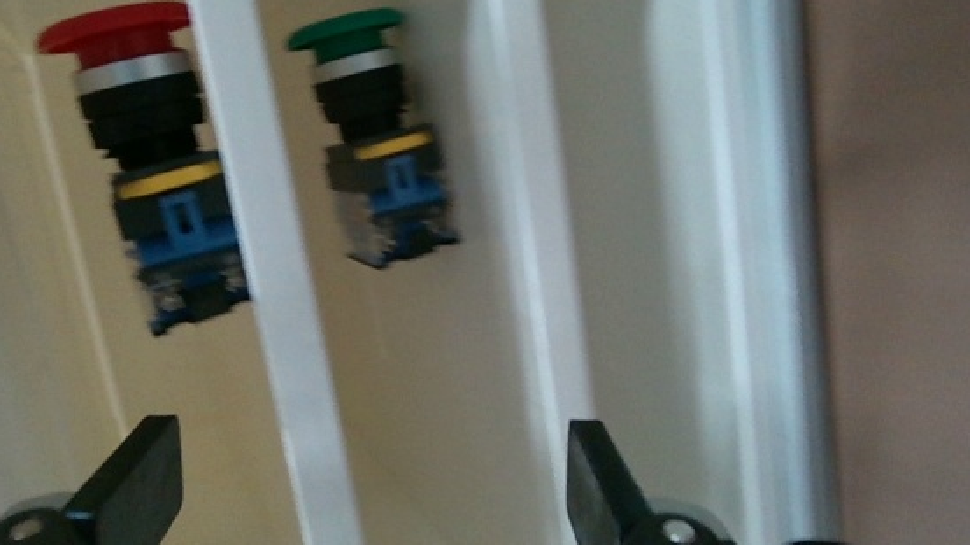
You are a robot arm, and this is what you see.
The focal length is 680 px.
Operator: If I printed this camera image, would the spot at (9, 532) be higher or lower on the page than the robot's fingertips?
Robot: lower
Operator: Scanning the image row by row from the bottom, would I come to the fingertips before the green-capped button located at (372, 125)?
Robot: yes
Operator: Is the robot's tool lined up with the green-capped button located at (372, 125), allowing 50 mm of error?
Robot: no
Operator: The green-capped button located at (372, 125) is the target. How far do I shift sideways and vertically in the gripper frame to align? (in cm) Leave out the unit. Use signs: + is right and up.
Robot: [-0.3, 8.2]
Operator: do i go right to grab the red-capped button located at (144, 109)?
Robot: no
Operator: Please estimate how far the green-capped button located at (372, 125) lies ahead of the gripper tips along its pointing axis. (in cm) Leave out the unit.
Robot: 5.4
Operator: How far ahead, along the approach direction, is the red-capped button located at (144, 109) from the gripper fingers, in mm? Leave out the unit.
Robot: 7
